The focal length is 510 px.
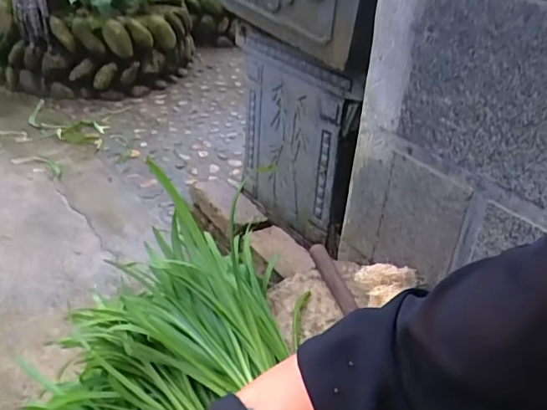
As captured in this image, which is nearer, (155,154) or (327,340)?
(327,340)

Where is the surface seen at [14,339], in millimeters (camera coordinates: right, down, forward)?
(-542, 281, 1076)

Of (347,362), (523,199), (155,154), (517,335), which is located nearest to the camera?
(517,335)

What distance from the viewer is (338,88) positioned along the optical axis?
1.002 m

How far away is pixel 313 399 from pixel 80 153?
1.621 m

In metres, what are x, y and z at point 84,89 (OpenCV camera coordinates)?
(-0.796, -0.487, 2.159)

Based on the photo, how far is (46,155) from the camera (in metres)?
1.750

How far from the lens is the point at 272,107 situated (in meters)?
1.220

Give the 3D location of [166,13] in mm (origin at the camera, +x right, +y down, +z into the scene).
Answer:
(-496, -889, 2392)

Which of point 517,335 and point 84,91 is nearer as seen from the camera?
point 517,335

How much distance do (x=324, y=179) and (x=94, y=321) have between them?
1.985ft

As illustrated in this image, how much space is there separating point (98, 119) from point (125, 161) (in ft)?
1.266

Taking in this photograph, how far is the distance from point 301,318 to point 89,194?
41.13 inches

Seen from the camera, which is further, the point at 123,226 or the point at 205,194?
the point at 123,226

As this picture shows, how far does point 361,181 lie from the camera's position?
82.8 cm

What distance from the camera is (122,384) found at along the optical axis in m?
0.651

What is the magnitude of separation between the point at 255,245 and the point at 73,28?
1458 mm

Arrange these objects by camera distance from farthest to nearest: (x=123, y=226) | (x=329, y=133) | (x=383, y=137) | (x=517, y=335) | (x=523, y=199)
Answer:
(x=123, y=226)
(x=329, y=133)
(x=383, y=137)
(x=523, y=199)
(x=517, y=335)

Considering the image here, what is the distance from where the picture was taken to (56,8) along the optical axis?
201.1cm

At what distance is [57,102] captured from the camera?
2.128 meters

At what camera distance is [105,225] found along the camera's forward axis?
1427mm

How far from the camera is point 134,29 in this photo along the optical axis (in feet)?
7.261

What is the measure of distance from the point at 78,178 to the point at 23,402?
838mm
